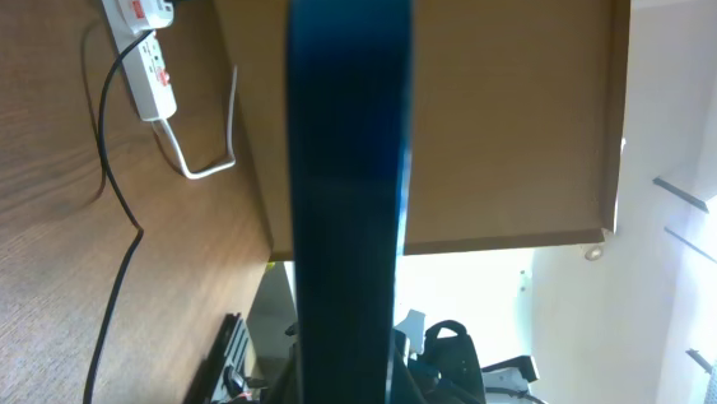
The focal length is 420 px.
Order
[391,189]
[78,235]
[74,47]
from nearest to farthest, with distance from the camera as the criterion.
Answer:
[391,189] < [78,235] < [74,47]

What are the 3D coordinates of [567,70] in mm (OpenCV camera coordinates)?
(420, -264, 830)

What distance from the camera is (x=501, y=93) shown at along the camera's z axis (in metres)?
0.849

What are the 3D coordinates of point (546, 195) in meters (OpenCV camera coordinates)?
(0.421, -0.014, 0.925)

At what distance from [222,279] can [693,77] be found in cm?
265.3

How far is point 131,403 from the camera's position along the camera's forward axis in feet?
1.354

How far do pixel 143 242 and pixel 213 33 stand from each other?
0.484 m

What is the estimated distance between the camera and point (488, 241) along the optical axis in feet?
3.173

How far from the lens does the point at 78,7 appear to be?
409 mm

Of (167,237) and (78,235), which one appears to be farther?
(167,237)

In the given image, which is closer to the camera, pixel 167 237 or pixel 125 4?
pixel 125 4

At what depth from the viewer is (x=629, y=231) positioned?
257.2 centimetres

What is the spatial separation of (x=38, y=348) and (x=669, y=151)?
2920mm

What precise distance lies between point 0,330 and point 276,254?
73.7 centimetres

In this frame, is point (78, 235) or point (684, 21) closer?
point (78, 235)

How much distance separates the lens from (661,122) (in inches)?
91.19

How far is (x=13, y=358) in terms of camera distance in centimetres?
29.1

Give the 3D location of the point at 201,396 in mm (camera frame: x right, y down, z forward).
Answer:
(-208, 259, 544)

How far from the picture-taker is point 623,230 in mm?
2573

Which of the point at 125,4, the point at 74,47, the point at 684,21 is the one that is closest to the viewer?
the point at 74,47

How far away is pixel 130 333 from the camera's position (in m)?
0.425

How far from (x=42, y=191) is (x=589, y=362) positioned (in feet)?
11.102

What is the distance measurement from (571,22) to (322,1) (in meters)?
0.920
